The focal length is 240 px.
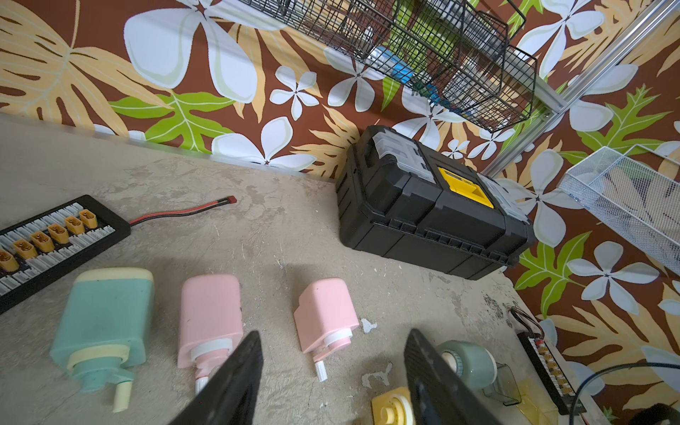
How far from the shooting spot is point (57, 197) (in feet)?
0.989

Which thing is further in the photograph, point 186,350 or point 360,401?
point 360,401

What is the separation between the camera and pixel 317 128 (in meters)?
0.532

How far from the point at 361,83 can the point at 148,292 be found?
1.542ft

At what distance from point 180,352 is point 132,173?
29.4cm

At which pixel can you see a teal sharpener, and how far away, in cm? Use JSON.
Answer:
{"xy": [103, 316], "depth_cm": 19.1}

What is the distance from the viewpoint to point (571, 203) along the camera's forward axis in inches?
25.63

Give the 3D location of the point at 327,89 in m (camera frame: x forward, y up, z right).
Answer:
(0.477, 0.224, -0.021)

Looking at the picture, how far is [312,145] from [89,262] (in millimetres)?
417

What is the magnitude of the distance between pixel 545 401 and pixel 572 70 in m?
0.739

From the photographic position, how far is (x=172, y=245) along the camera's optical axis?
1.075 ft

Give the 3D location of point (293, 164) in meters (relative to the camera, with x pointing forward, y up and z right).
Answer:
(0.585, 0.102, -0.109)

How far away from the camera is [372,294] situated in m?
0.434

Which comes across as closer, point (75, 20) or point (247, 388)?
point (247, 388)

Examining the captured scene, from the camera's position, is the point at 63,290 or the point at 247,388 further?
the point at 63,290

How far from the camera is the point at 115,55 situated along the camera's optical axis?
352mm

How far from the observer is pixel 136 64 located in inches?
14.40

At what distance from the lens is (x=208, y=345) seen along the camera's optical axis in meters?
0.214
